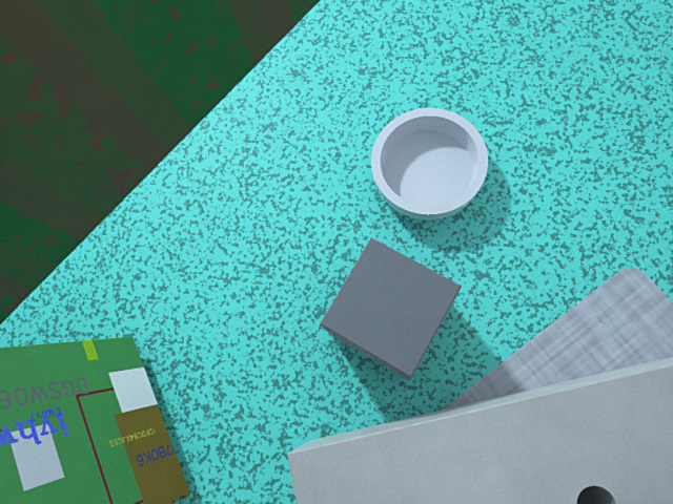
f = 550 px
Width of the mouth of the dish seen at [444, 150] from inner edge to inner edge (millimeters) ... 49
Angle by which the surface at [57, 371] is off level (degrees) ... 69
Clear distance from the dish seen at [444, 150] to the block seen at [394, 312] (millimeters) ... 27
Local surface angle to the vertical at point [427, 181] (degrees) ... 90
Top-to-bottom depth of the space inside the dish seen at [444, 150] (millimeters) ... 13
